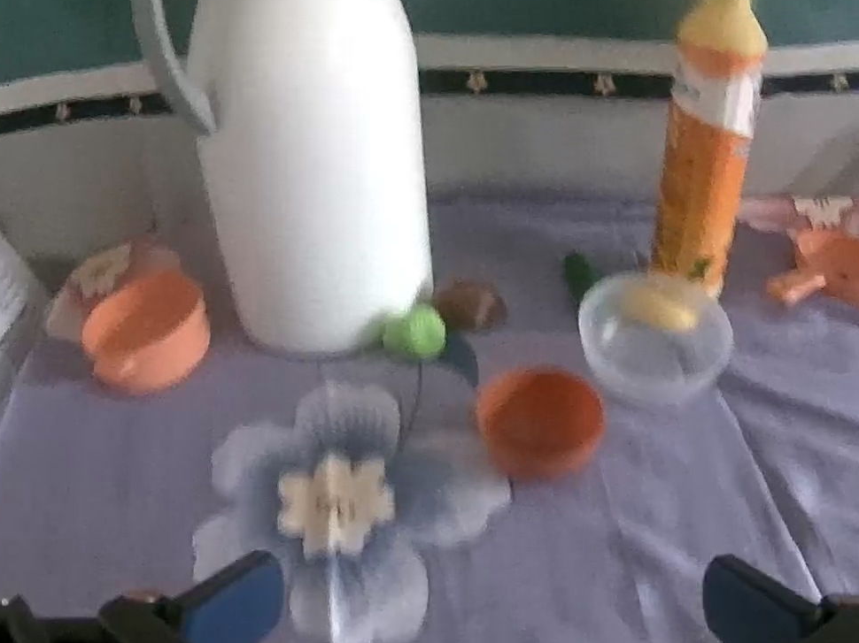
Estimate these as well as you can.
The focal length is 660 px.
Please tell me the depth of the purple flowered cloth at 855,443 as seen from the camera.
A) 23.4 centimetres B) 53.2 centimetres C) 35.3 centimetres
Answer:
C
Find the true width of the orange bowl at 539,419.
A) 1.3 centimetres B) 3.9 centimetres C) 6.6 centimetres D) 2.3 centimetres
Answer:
C
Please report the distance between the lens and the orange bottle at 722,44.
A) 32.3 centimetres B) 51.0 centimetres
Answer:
A
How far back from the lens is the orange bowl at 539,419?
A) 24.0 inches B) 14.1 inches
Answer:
B
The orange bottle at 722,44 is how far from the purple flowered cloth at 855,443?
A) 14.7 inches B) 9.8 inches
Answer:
B
